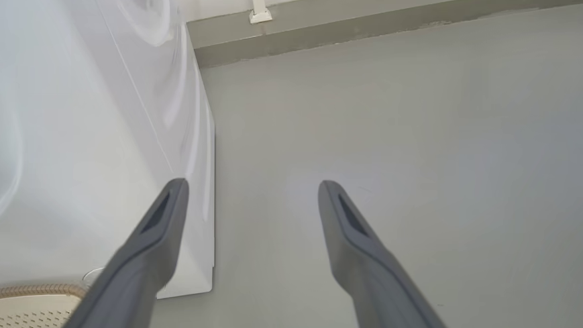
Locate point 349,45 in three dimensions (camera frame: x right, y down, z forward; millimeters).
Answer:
(172, -353, 1001)

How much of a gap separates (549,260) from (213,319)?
17.94 inches

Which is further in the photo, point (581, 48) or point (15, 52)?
point (581, 48)

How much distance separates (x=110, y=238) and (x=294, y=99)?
57.3cm

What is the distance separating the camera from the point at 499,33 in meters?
0.960

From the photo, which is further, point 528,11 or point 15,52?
point 528,11

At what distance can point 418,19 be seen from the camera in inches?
39.18

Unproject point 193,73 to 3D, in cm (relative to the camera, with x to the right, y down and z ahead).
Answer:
(-17.0, -15.7, 54.9)

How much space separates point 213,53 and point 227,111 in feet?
0.830

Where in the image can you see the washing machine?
[82,62]

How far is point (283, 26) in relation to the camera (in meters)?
0.960

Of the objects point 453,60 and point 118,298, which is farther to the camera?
point 453,60

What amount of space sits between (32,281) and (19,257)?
0.055 metres

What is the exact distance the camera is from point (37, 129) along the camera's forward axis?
0.756ft

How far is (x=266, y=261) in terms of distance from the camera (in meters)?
0.513

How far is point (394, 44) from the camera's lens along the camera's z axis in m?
0.974

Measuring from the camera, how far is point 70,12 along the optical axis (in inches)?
7.11

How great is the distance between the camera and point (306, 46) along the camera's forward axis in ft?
3.264
